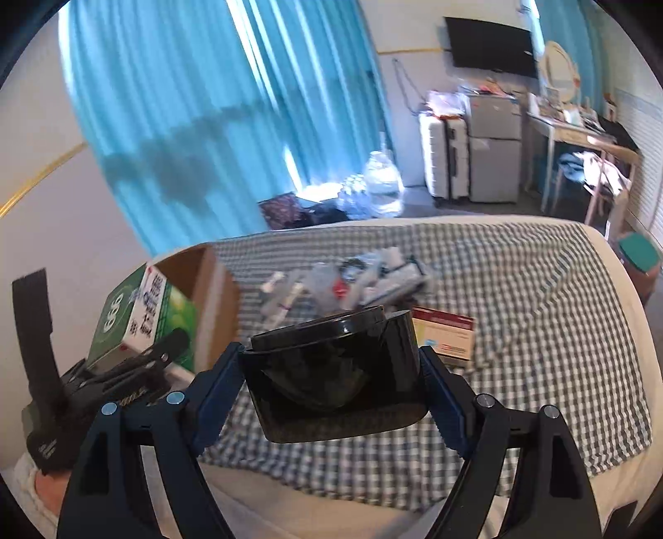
Given point (163, 202) and point (294, 256), return the one closer to the camera. Format: JSON
Answer:
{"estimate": "point (294, 256)"}
Given point (215, 112) and point (301, 294), return the one closer to the camera. Format: JSON
Answer:
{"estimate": "point (301, 294)"}
Given point (453, 75) and point (267, 374), return the one closer to the camera. Format: JSON
Answer:
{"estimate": "point (267, 374)"}
